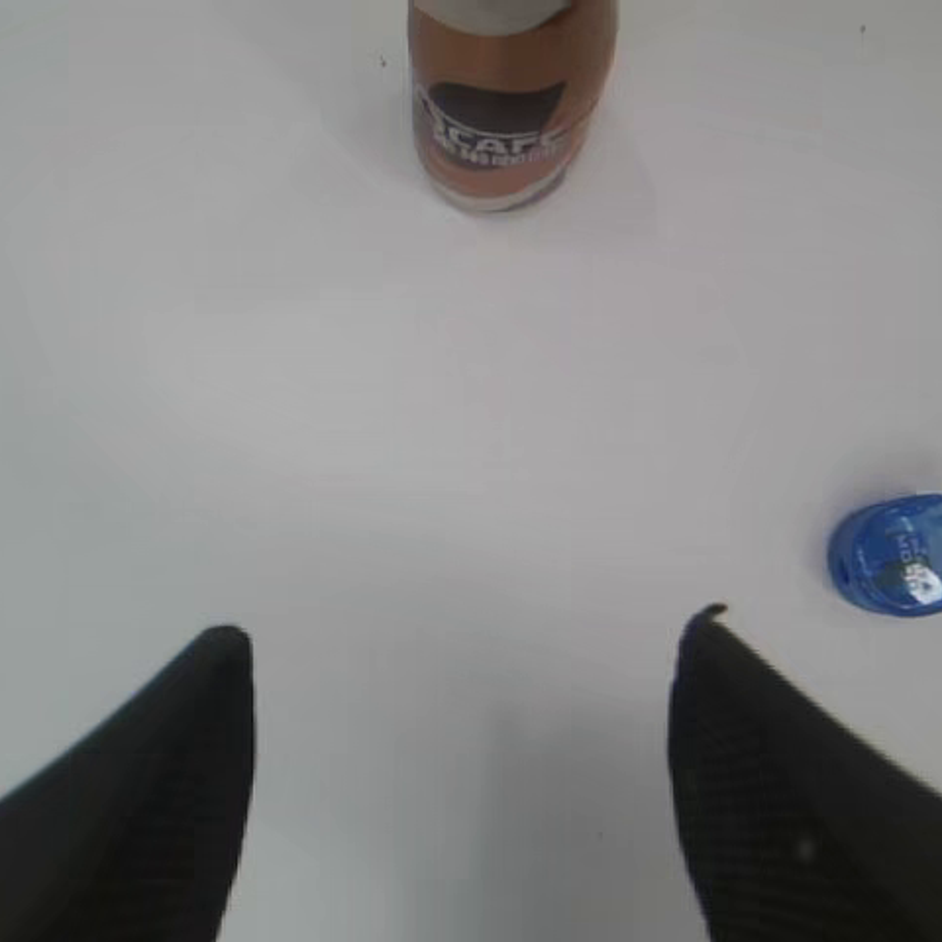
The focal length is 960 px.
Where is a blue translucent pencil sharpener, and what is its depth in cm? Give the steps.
Position in the image: (901, 560)
Edges: (885, 502), (914, 616)
Apparent size = sqrt((914 - 885)^2 + (616 - 502)^2) = 118 px
Real size: about 3.6 cm
Distance = focal length * real size / apparent size = 960 * 3.6 / 118 = 29.3 cm
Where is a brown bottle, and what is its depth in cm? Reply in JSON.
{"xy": [509, 73], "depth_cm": 24.2}
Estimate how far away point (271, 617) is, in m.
0.32
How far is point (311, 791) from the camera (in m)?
0.32
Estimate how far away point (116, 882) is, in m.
0.08
